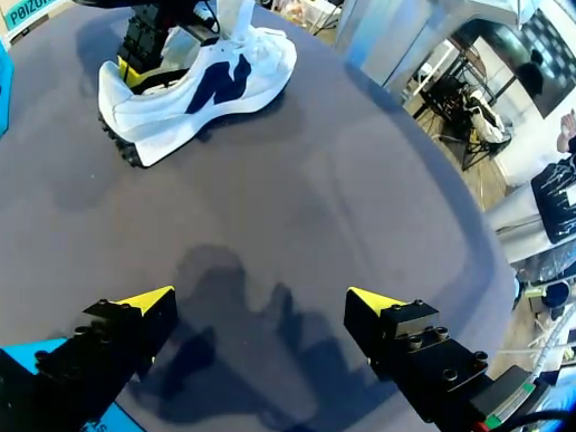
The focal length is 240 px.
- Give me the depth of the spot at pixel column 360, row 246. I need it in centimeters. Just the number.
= 27.5
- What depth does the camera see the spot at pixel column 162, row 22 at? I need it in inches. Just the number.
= 4.6
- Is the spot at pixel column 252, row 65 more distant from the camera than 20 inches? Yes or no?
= No
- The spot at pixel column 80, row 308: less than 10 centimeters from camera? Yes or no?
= No
